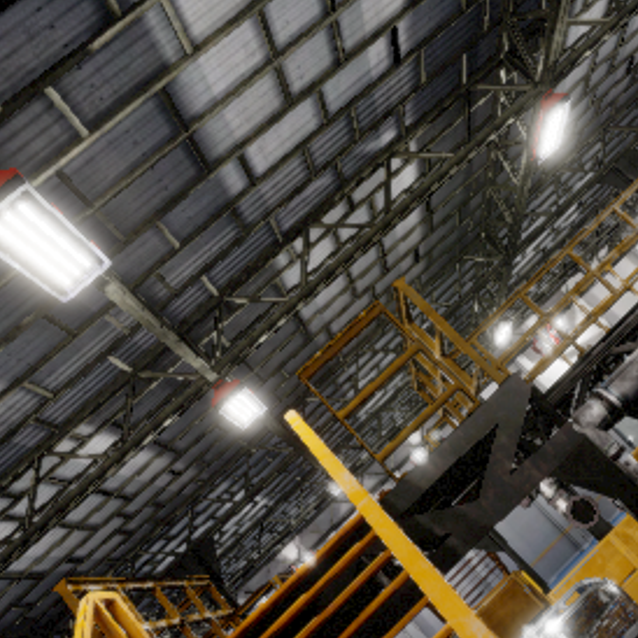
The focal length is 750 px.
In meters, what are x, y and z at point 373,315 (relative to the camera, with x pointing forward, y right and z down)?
(6.75, 0.52, -0.02)

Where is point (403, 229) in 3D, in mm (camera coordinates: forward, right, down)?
(16324, 1928, -1950)

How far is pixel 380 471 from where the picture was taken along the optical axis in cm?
3376

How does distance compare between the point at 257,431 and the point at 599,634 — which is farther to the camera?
the point at 257,431

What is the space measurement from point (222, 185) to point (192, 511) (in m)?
11.1

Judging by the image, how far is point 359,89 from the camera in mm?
11150

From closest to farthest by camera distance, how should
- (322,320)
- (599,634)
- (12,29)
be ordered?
(12,29), (599,634), (322,320)

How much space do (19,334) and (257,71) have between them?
444 cm

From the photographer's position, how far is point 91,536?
1653cm

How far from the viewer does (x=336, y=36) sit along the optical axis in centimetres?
975

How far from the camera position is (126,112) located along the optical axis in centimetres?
829

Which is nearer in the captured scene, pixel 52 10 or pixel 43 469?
pixel 52 10

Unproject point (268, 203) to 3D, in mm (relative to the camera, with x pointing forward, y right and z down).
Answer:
(11736, -726, -1773)

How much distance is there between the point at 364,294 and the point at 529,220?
8314mm

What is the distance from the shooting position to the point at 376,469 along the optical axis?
3382 cm

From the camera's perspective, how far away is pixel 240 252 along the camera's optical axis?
12.2 metres

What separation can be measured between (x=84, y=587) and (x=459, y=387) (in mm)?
3700

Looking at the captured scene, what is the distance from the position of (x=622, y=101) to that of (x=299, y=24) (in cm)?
1481

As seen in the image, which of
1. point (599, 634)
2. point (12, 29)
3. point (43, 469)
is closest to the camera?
point (12, 29)

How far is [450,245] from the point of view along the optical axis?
19379mm

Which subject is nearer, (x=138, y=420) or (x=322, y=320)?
(x=138, y=420)

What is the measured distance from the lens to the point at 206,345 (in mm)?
13809

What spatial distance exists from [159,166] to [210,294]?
137 inches
